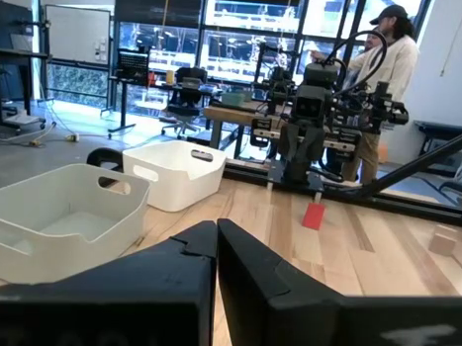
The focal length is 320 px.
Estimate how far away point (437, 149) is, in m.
0.65
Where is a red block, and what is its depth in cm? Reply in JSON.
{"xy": [313, 219], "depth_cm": 57.5}
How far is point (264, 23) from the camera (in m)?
4.10
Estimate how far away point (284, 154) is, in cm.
57.6
